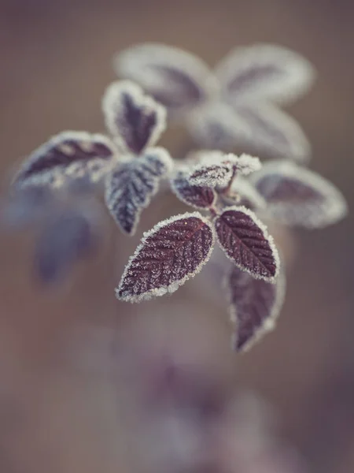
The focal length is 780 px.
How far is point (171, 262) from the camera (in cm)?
15.8
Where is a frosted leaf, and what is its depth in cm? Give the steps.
Pixel: (68, 159)
Opposite edges: (15, 176), (114, 147)
Apparent span = sqrt((114 - 15)**2 + (176 - 147)**2) = 103 px
True span ~ 2.4 cm
Distance = focal length * true span / apparent span = 780 * 2.4 / 103 = 18.2 cm
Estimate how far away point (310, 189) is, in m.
0.195
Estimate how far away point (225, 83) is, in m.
0.234
